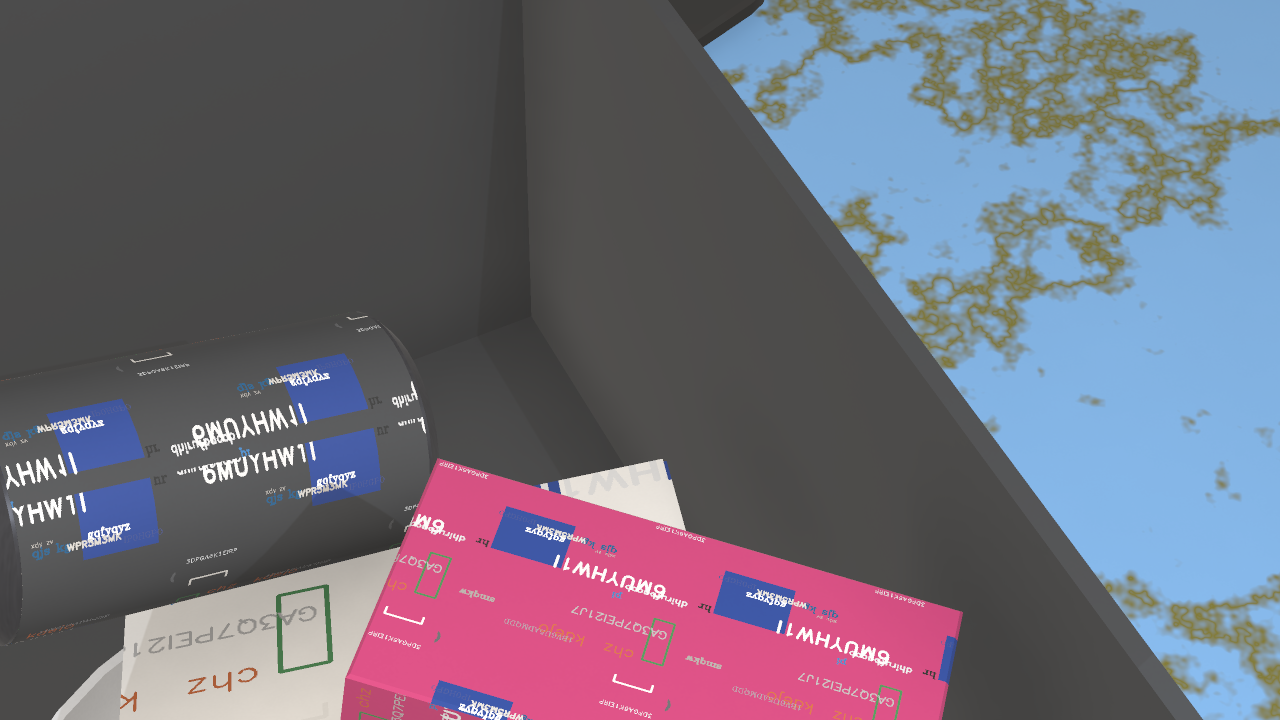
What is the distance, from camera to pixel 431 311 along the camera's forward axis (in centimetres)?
85.5

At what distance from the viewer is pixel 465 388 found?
862mm

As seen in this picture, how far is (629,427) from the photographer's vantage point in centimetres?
82.1

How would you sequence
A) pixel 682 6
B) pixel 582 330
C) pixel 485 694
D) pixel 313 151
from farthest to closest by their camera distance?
pixel 682 6 → pixel 582 330 → pixel 313 151 → pixel 485 694

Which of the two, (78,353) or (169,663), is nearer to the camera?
(169,663)

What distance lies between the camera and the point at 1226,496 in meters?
0.84

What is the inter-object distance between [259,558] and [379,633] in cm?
10.1

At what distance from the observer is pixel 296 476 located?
64.5 centimetres

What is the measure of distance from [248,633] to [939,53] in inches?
16.52

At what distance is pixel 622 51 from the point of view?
2.299 feet

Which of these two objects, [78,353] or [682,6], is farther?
[682,6]

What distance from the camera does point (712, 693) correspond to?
1.840 feet

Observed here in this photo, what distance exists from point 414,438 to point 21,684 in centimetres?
19.9

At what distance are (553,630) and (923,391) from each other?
0.10 metres

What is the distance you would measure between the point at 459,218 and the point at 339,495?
19.4 cm

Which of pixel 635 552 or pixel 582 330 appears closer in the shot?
pixel 635 552

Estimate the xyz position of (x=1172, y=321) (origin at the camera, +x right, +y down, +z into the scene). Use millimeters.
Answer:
(189, -14, 890)

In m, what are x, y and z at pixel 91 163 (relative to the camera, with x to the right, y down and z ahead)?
(-0.160, -0.057, 0.733)

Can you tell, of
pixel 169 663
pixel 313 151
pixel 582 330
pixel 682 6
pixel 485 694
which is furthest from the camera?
pixel 682 6

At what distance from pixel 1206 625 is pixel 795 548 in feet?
0.56

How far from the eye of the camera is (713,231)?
684 millimetres

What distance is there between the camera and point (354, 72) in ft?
2.48

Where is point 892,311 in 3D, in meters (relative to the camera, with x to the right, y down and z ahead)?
(0.061, -0.012, 0.602)
